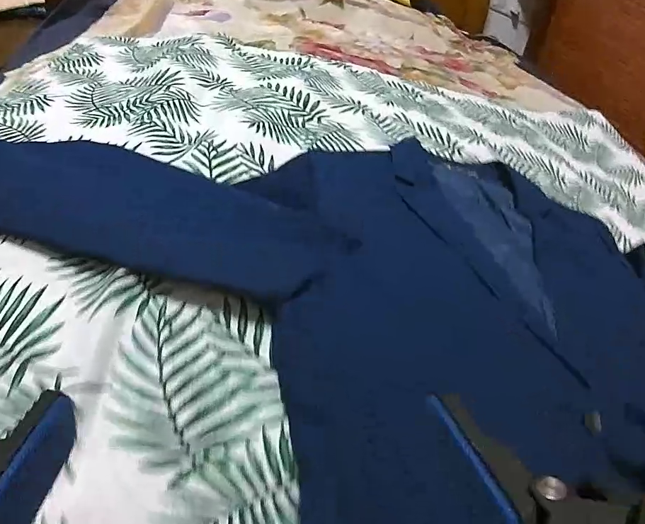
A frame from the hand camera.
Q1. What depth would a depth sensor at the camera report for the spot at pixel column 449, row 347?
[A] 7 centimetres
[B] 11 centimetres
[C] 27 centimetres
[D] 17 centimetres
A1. C

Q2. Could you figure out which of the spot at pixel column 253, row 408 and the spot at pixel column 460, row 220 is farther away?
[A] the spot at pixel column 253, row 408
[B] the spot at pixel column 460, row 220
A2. B

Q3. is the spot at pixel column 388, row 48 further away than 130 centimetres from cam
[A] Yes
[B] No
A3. B

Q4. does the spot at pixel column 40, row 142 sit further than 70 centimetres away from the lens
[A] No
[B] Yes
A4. A

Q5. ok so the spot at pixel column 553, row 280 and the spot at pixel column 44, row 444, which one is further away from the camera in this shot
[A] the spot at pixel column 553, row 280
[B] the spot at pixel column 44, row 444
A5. A

